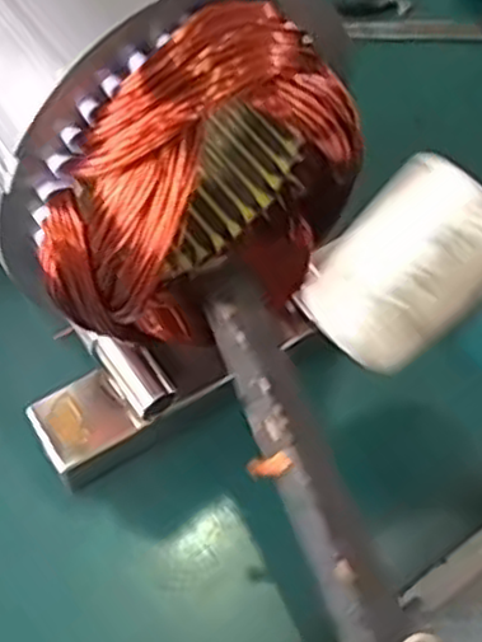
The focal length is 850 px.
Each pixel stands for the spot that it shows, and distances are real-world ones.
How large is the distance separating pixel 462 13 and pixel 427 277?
0.36 meters

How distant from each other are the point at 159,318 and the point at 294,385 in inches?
2.57

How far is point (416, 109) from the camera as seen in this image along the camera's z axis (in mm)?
600

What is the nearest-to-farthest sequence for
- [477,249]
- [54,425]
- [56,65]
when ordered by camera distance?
[56,65] → [477,249] → [54,425]

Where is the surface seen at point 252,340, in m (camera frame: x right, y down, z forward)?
(0.004, 0.008, 0.338)

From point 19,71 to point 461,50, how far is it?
1.194 ft

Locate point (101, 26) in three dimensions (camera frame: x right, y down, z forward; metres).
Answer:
(-0.045, -0.094, 0.276)

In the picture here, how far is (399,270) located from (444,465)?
0.12m

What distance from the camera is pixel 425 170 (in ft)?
1.02

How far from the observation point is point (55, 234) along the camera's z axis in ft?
0.98

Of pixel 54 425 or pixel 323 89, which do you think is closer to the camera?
pixel 323 89

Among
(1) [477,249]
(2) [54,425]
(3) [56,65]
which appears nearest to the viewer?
(3) [56,65]

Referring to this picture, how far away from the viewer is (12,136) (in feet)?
0.93

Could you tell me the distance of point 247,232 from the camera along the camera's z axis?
38.4 centimetres

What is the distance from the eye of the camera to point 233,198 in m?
0.39

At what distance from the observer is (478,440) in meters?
0.39

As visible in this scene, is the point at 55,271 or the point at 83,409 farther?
the point at 83,409

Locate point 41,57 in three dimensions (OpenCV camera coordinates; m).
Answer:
(-0.065, -0.085, 0.279)

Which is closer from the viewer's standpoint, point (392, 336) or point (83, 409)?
point (392, 336)

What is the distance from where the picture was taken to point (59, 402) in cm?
37.8

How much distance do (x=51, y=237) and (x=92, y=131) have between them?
0.136ft

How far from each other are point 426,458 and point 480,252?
120 millimetres

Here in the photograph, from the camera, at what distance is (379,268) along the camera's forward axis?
31.1cm
